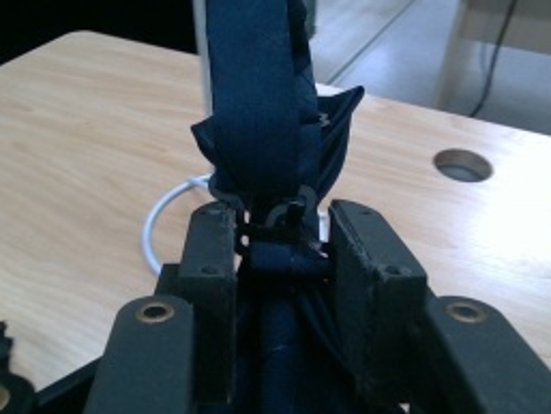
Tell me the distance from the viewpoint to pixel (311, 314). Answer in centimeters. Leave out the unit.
10.1
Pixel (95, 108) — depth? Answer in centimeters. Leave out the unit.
48.7
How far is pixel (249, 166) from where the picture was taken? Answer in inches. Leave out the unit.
4.0
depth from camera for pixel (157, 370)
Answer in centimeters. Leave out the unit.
5.7
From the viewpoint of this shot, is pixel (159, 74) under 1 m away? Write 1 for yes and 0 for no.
1
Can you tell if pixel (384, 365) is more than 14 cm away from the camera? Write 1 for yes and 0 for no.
0
